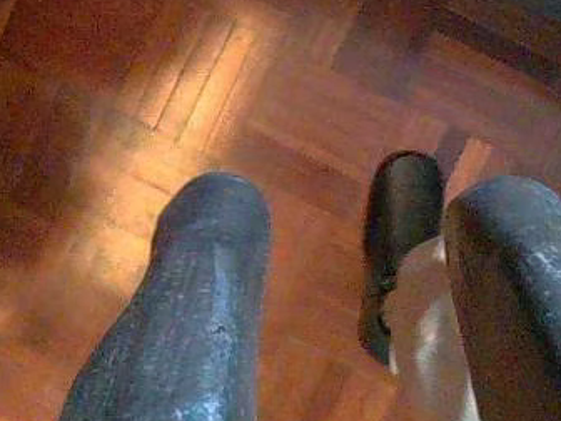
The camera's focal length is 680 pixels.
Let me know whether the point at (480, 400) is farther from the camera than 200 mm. No
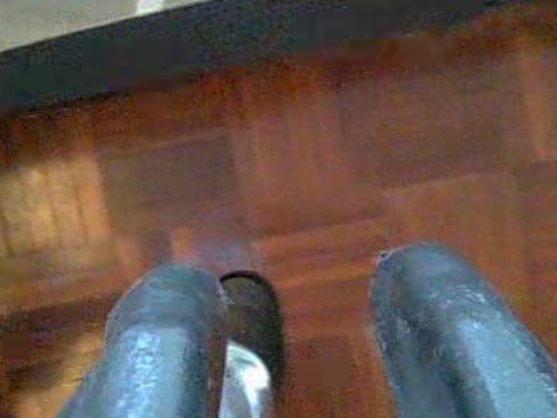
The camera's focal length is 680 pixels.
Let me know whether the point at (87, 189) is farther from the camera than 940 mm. No
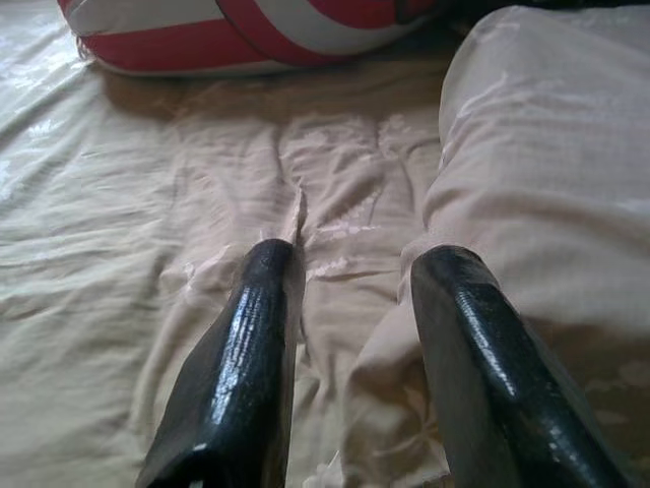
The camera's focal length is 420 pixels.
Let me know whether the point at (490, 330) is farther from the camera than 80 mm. No
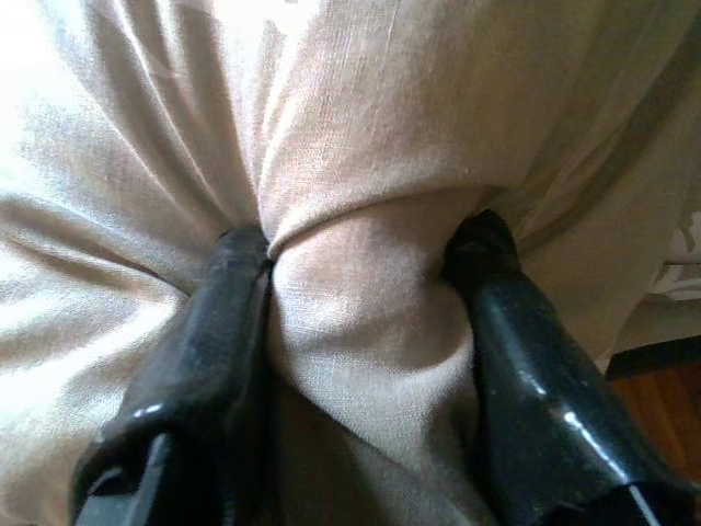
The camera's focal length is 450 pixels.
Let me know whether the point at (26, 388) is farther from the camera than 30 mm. Yes
